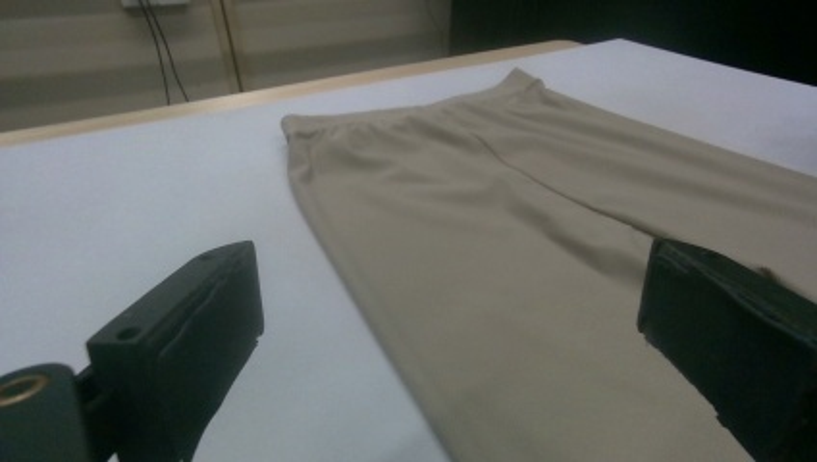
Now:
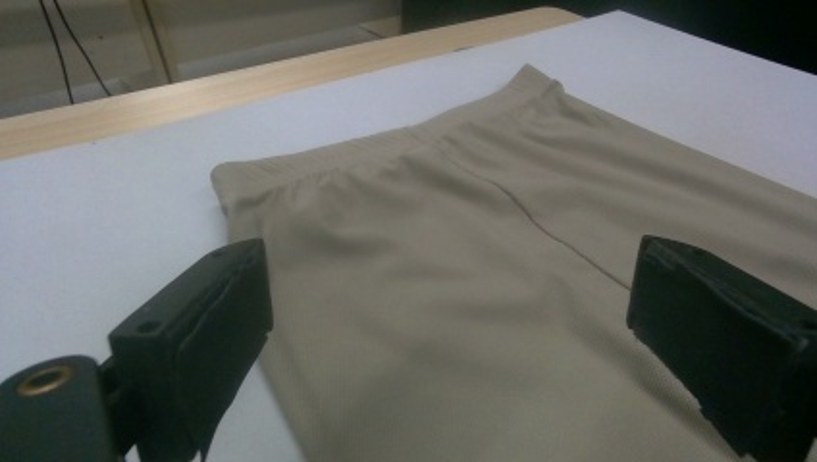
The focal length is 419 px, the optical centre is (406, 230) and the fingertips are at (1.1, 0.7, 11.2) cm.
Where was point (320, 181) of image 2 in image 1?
[350, 127]
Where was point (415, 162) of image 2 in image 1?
[417, 120]
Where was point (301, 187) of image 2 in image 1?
[337, 129]
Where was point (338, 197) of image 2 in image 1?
[361, 136]
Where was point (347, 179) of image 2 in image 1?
[368, 128]
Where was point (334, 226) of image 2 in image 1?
[357, 151]
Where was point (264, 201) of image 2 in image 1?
[313, 136]
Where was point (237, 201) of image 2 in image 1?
[296, 132]
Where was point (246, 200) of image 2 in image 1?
[301, 133]
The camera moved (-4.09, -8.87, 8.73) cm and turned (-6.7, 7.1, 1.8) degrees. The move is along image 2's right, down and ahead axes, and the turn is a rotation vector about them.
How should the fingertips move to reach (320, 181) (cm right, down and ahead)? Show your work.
Same point in image 1: (350, 127)
Lens distortion: small
With the camera's turn undone = (350, 127) rotated by (6.7, -7.1, -1.8) degrees = (289, 73)
Shift in y = 73 - 181 = -108 px
Pixels from centre = 73 - 230 = -157 px
Depth = (focal length · move down - pixels from centre · move ahead) / shift = (419 · (-8.87) - (-157) · 8.73) / (-108) = (-3716.53 - (-1370.61)) / (-108) = -2345.92 / (-108) = 21.7 cm
Right of the camera = (x - centre x) · depth / focal length = (320 - 406) · 21.7 / 419 = -4.5 cm
Down from the camera = (y - centre y) · depth / focal length = (181 - 230) · 21.7 / 419 = -2.5 cm
Offset = (right, down, depth) - fingertips = (-4.5, -2.5, 21.7) - (1.1, 0.7, 11.2) = (-5.6, -3.2, 10.5) cm
Is that point where the fingertips would close? no
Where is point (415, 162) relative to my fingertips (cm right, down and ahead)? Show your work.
Same point in image 1: (417, 120)
Lens distortion: small
With the camera's turn undone = (417, 120) rotated by (6.7, -7.1, -1.8) degrees = (360, 65)
Shift in y = 65 - 162 = -97 px
Pixels from centre = 65 - 230 = -165 px
Depth = (focal length · move down - pixels from centre · move ahead) / shift = (419 · (-8.87) - (-165) · 8.73) / (-97) = (-3716.53 - (-1440.45)) / (-97) = -2276.08 / (-97) = 23.5 cm
Right of the camera = (x - centre x) · depth / focal length = (415 - 406) · 23.5 / 419 = 0.5 cm
Down from the camera = (y - centre y) · depth / focal length = (162 - 230) · 23.5 / 419 = -3.8 cm
Offset = (right, down, depth) - fingertips = (0.5, -3.8, 23.5) - (1.1, 0.7, 11.2) = (-0.6, -4.5, 12.3) cm
Is that point where the fingertips would close? no
